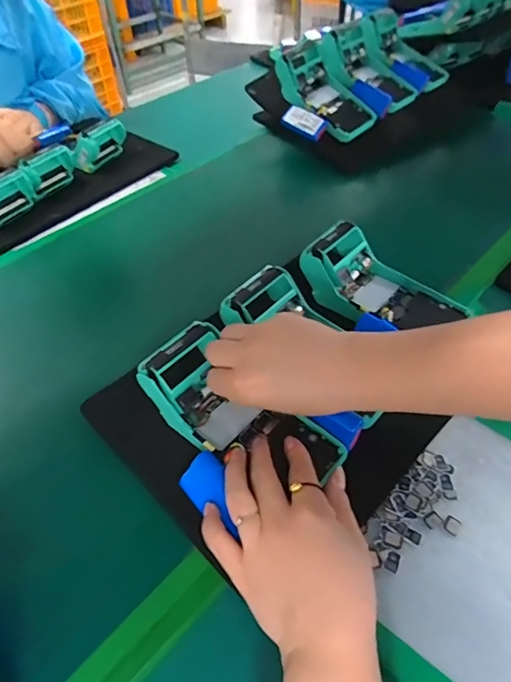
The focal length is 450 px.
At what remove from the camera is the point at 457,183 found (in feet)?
2.63

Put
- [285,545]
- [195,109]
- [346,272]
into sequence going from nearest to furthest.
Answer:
1. [285,545]
2. [346,272]
3. [195,109]

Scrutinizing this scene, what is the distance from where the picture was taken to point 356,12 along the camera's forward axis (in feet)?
5.16

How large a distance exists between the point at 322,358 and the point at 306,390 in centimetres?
2.6

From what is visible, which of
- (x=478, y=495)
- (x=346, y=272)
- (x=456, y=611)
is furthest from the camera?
(x=346, y=272)

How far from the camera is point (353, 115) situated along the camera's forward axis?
735mm

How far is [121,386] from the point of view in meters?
0.40

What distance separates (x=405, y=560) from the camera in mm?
337

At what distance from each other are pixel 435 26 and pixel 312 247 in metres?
0.74

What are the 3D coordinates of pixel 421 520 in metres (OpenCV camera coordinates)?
(0.131, 0.141, 0.356)

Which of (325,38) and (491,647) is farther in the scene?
(325,38)

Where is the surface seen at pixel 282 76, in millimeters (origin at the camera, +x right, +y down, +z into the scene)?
(44, -420, 718)

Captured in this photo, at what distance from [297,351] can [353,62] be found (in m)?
0.67

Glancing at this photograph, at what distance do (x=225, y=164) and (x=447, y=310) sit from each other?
0.56 meters

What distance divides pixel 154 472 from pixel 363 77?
742mm

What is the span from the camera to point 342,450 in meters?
0.36

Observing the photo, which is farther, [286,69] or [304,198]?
[304,198]

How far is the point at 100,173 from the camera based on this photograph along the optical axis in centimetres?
73.2

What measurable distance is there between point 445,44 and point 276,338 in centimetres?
91.1

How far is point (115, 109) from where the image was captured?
212.9cm

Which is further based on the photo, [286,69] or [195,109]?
[195,109]

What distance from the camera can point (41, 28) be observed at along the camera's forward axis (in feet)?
2.60

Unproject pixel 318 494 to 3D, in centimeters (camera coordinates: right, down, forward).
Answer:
(4.2, 10.3, 30.1)
